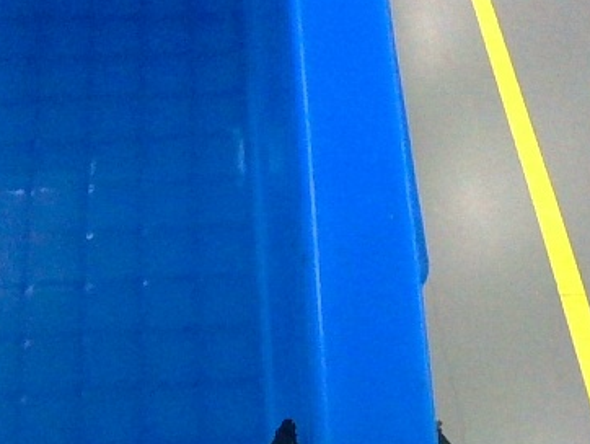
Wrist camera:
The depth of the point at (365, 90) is 9.7 cm.
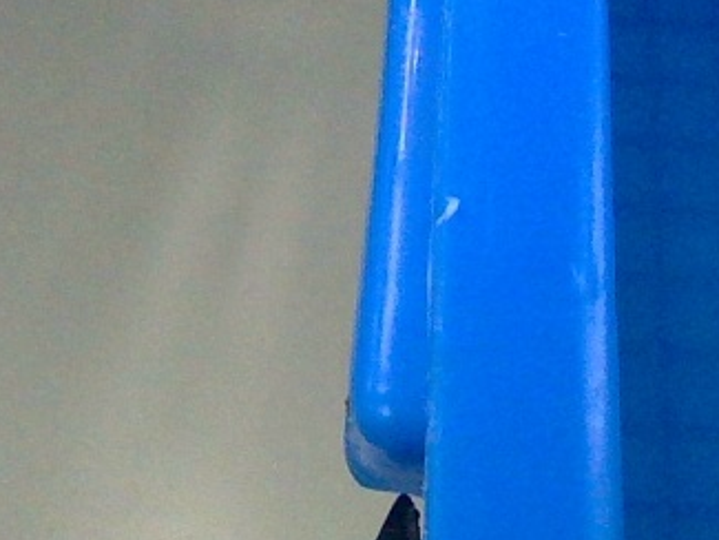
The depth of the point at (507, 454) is 6.5 cm.
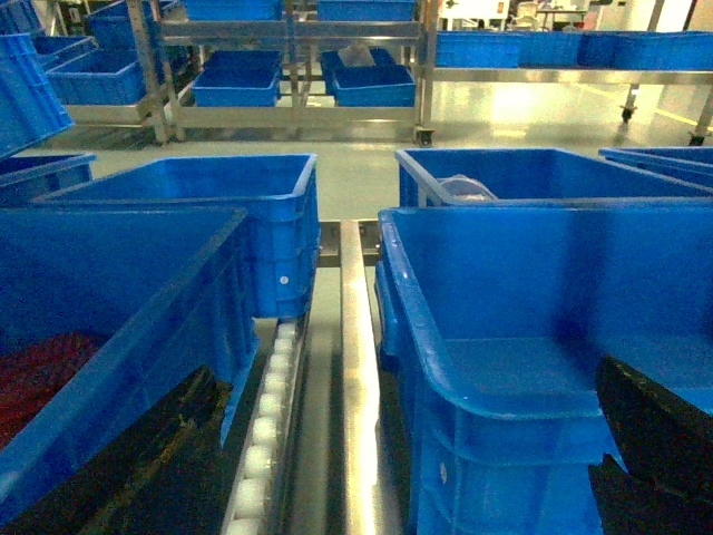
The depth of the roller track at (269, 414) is 44.1 cm.
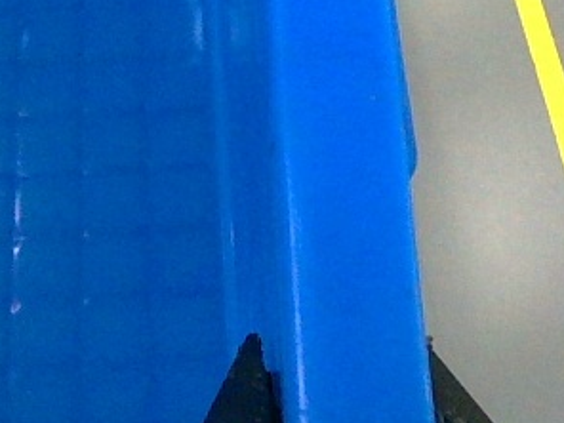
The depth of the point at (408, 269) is 8.2 cm.
